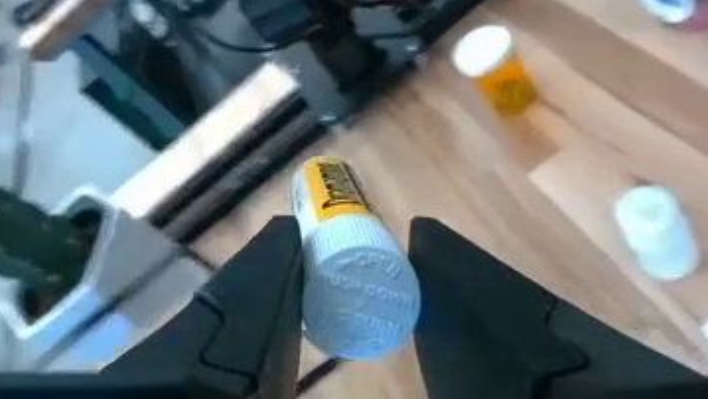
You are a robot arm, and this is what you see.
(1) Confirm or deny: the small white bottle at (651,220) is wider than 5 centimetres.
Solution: nope
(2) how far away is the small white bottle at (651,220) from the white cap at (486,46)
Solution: 19.9 centimetres
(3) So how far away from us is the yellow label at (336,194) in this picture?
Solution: 12.0 centimetres
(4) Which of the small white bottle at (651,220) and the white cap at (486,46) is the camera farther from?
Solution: the white cap
